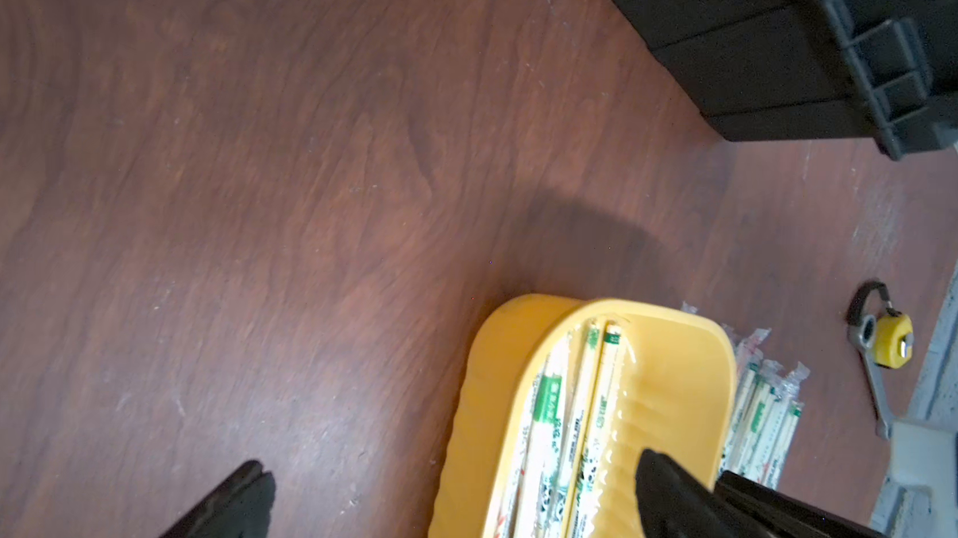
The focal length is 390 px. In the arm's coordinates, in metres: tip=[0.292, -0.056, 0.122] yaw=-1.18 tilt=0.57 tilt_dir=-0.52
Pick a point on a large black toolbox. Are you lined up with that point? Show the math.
Large black toolbox: at (752, 15)
Going straight down, the gripper lands at: (362, 328)
Gap right in the image ≈ 0.181 m
Gap up in the image ≈ 0.142 m
Image right, in the arm's axes = (cos(yaw), sin(yaw)) = (cos(-1.18), sin(-1.18)) = (0.381, -0.925)
Image up, in the arm's axes = (-sin(yaw), cos(yaw)) = (0.925, 0.381)
Move = gap right × image right + gap up × image up = 0.181 × (0.381, -0.925) + 0.142 × (0.925, 0.381) = (0.200, -0.113) m
Target = tip + move = (0.292, -0.056) + (0.200, -0.113) = (0.492, -0.169) m
Distance to move = √(0.200² + (-0.113)²) = 0.230 m
Lined up (within 0.02 m)? 0.230 ≥ 0.02, so no
